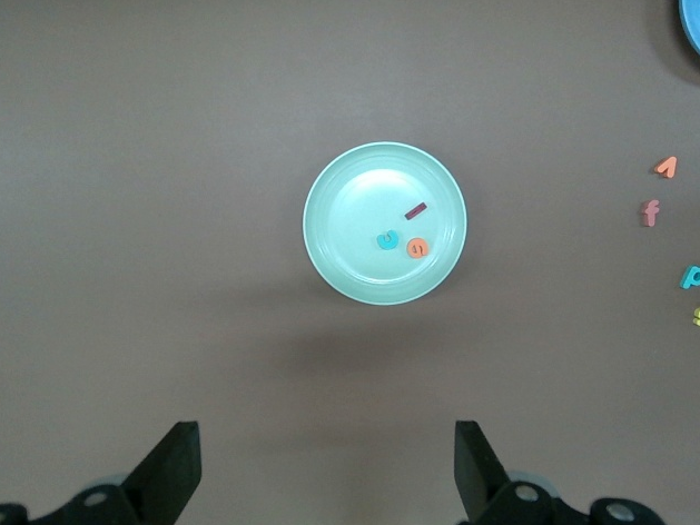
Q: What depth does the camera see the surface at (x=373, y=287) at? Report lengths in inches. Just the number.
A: 21.7
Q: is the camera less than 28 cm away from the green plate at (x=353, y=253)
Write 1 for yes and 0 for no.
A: 0
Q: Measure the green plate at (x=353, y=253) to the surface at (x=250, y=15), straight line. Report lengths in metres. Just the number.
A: 0.307
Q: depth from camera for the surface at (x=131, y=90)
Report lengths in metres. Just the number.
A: 0.524
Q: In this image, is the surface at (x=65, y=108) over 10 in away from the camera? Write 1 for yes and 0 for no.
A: 1
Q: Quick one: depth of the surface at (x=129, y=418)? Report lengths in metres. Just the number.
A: 0.593
